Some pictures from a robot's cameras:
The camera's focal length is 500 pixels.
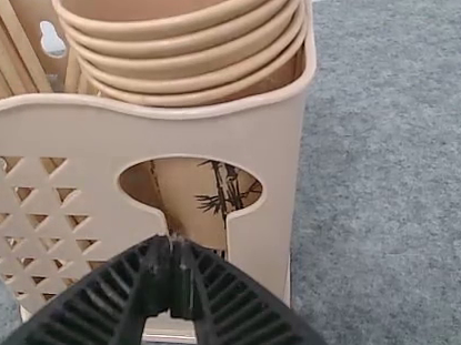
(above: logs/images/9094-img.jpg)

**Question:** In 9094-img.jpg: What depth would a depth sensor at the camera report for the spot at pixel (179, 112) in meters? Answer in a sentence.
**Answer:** Measured from the camera, the spot at pixel (179, 112) is 0.136m away.

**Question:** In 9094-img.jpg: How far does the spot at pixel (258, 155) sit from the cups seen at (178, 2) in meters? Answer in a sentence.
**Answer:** Going straight from the cups seen at (178, 2) to the spot at pixel (258, 155) covers 0.067m.

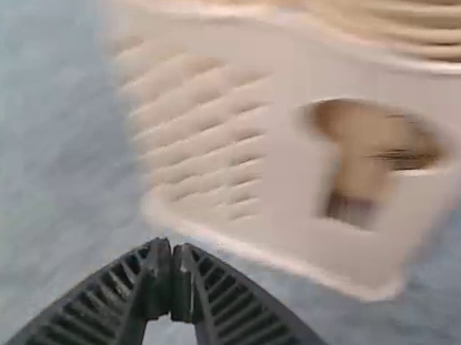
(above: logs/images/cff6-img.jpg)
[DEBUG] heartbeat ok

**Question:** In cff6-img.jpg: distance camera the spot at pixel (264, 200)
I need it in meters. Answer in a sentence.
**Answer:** Along the camera's viewing axis, the spot at pixel (264, 200) is 0.232m out.

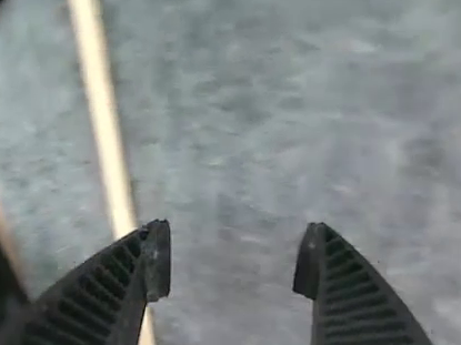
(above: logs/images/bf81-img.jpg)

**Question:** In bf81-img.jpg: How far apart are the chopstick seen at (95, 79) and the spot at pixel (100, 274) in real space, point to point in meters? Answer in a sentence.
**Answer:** As the crow flies, the chopstick seen at (95, 79) to the spot at pixel (100, 274) is 0.057m.

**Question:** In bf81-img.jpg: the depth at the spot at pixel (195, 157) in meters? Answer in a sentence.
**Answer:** The camera's distance to the spot at pixel (195, 157) comes out to 0.147m.

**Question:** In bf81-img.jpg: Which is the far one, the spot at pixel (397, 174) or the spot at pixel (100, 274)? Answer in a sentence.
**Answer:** Between the spot at pixel (100, 274) and the spot at pixel (397, 174), the one that lies farther from the camera is the spot at pixel (397, 174).

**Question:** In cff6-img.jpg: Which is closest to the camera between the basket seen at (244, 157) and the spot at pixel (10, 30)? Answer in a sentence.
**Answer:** Looking at the basket seen at (244, 157) and the spot at pixel (10, 30), the camera sits closer to the basket seen at (244, 157).

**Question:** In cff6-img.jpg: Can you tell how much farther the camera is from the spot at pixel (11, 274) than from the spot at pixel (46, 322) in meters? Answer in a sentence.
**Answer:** The spot at pixel (11, 274) sits deeper in the scene than the spot at pixel (46, 322), by 0.165m.

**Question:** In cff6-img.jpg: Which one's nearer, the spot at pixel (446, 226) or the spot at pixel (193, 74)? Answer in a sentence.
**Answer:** Of the spot at pixel (446, 226) and the spot at pixel (193, 74), nearest the camera position is the spot at pixel (193, 74).

